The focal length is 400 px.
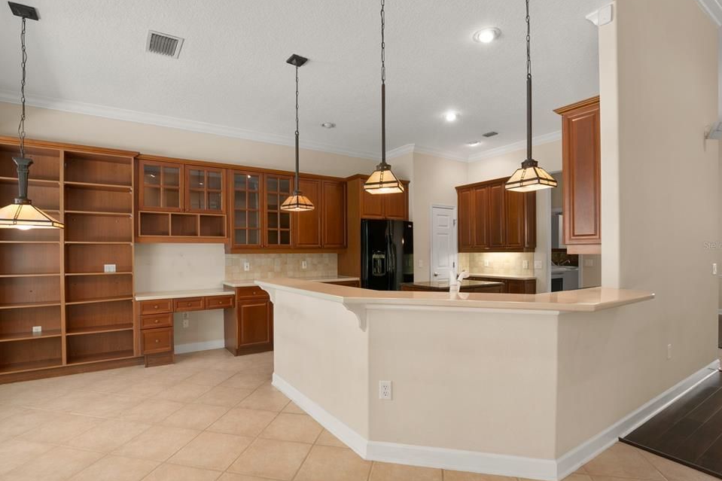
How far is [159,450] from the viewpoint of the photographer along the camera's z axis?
105 inches

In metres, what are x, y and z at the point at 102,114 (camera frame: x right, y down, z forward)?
(-3.05, -1.48, 4.71)

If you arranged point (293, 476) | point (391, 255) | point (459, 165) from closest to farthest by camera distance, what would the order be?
point (293, 476), point (391, 255), point (459, 165)

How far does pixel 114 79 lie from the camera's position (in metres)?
3.98

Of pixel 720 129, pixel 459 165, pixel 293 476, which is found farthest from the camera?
pixel 459 165

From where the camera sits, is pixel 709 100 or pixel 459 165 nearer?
pixel 709 100

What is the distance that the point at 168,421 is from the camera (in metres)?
3.12

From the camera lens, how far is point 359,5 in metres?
2.89

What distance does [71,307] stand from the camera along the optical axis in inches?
177

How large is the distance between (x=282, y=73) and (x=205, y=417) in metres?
3.16

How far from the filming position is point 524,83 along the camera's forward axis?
4.14m

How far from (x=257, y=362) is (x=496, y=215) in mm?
4137

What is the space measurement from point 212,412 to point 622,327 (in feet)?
10.4

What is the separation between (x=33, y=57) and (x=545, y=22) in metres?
4.35

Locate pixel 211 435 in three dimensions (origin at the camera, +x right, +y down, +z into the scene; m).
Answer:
(-1.09, 1.42, 2.87)

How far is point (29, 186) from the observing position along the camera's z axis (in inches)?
168

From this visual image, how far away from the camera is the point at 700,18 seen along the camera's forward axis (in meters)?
3.66

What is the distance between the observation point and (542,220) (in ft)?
19.5

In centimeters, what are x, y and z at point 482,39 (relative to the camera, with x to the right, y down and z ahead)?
(100, -165, 328)

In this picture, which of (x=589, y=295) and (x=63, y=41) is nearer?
(x=589, y=295)

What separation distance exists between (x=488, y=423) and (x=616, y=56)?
2676 mm

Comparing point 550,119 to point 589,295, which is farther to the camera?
point 550,119

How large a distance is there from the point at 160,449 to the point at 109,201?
3210 mm
